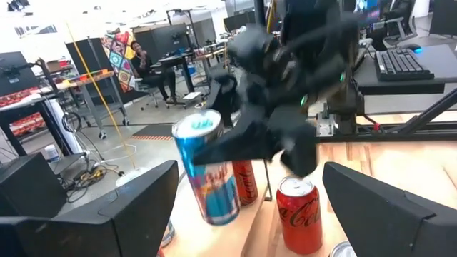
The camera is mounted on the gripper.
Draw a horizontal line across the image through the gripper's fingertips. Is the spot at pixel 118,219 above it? no
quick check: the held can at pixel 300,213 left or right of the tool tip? right
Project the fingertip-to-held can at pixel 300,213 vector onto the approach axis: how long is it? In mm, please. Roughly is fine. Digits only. 179
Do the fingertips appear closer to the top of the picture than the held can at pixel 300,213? yes
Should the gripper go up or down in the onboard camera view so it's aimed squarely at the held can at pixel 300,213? down
